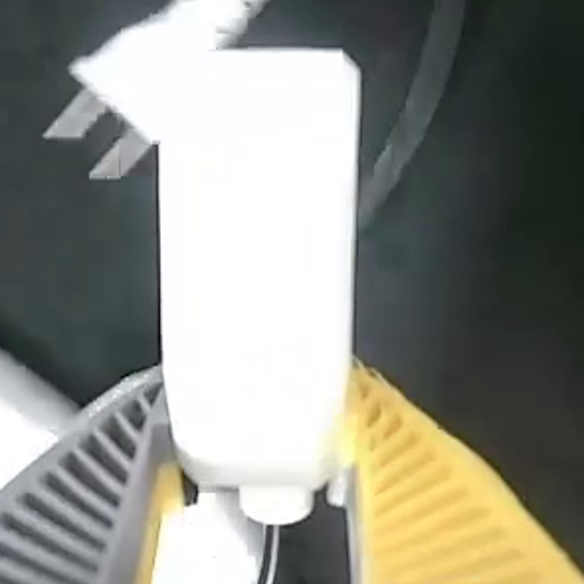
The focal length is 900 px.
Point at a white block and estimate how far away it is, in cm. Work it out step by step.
Pixel: (256, 252)
Endpoints: (258, 50), (258, 489)
Apparent span = 489 - 50 = 439 px
Actual span: about 5.7 cm
Depth = focal length * actual span / apparent span = 900 * 5.7 / 439 = 11.7 cm
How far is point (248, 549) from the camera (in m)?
0.205
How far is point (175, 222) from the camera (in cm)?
11.5
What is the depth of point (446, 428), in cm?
20.9
